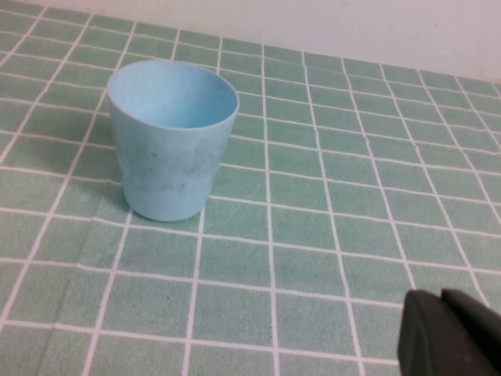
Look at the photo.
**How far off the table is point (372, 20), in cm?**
5

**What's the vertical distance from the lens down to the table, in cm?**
24

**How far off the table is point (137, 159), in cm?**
6

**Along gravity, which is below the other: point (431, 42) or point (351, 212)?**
point (351, 212)

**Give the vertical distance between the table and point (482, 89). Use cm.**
0

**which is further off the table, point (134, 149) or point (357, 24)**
point (134, 149)

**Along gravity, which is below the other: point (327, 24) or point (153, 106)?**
point (327, 24)

